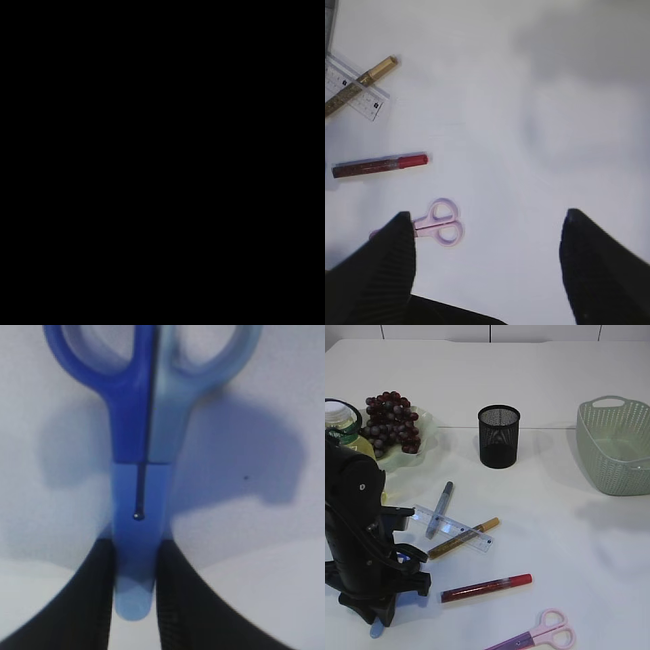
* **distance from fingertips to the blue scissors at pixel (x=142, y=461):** 4.5 cm.
